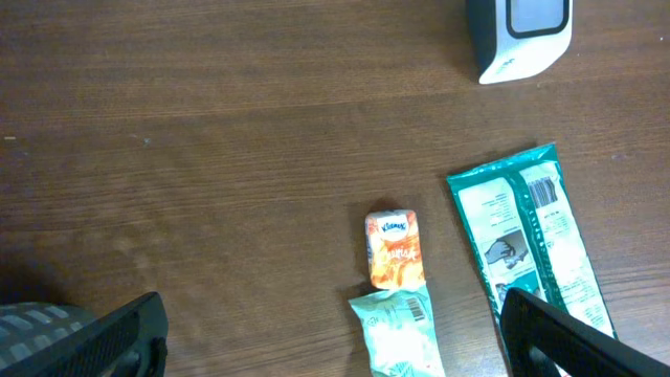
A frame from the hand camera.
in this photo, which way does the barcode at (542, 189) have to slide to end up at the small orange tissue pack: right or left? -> left
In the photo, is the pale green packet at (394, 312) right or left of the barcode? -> left
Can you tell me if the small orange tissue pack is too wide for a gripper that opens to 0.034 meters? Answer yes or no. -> yes
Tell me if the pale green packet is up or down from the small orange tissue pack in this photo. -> down
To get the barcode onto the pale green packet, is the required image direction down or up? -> down
